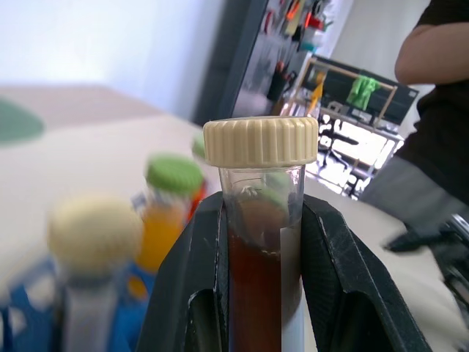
- the green cap at (174, 174)_width: 36 mm.
